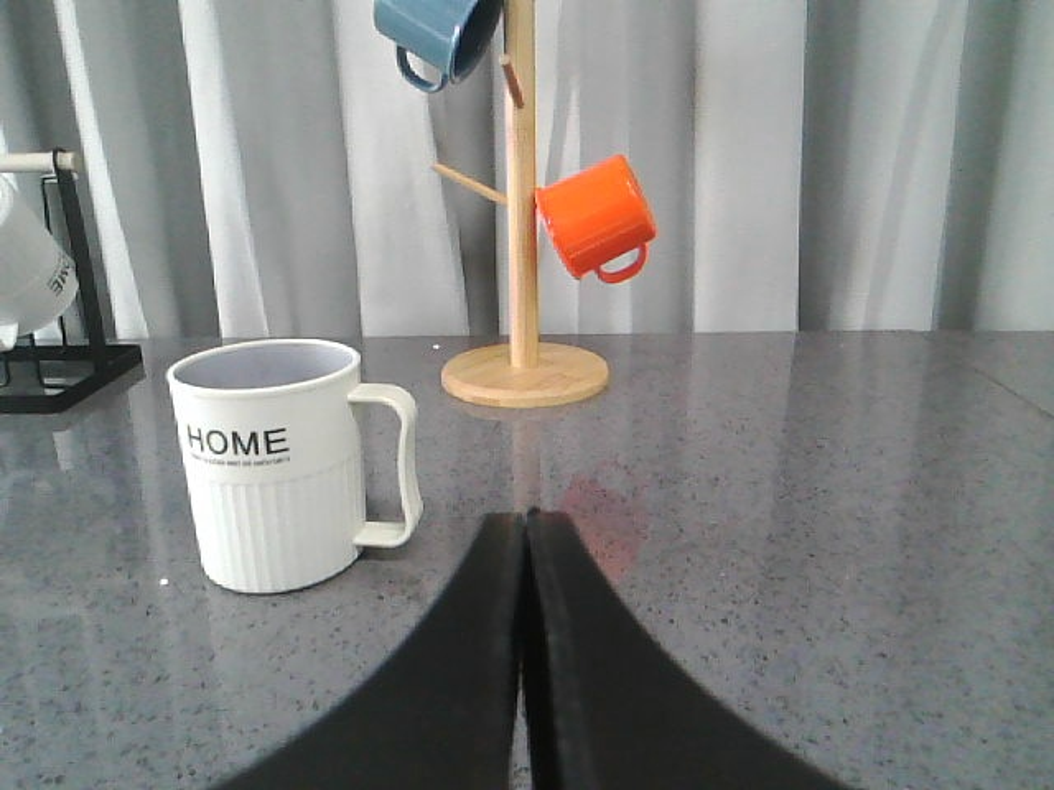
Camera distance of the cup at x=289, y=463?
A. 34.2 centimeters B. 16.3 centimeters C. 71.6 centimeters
A

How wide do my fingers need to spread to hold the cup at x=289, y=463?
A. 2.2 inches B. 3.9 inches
B

